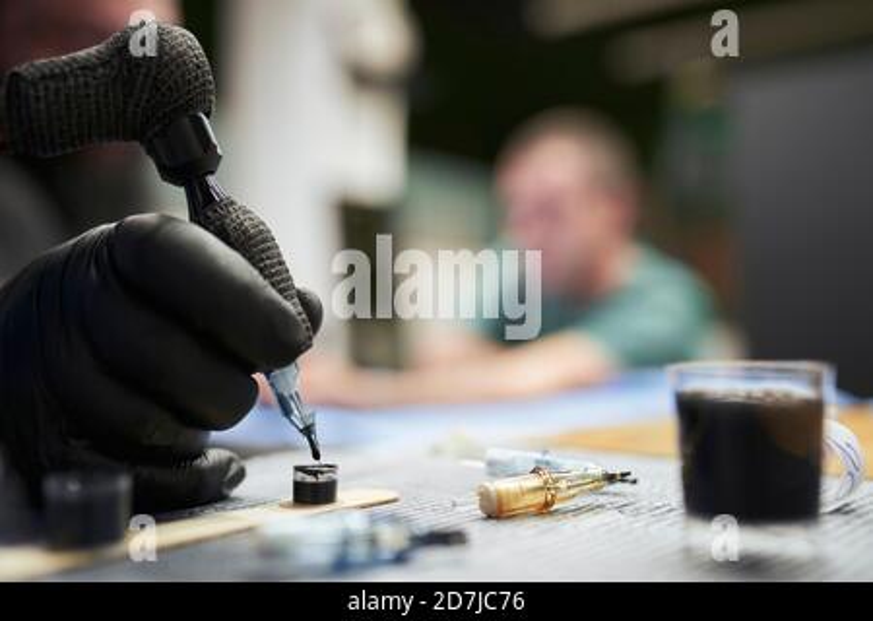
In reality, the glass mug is 7.1 centimetres wide.
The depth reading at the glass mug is 55.1 centimetres.
